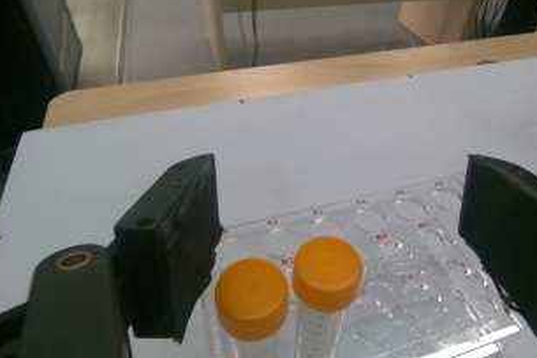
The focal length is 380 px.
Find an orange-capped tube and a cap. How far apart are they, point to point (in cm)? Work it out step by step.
Orange-capped tube: at (328, 267), depth ≈ 11.4 cm
Cap: at (250, 286), depth ≈ 10.7 cm
Difference across the image ≈ 2.3 cm
Depth difference = 11.4 − 10.7 = 0.7 cm
Straight-line distance = √(difference across the image² + depth difference²) = √(2.3² + 0.7²) = 2.4 cm
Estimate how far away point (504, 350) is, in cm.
21.8
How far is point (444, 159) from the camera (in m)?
0.341
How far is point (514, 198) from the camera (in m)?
0.085
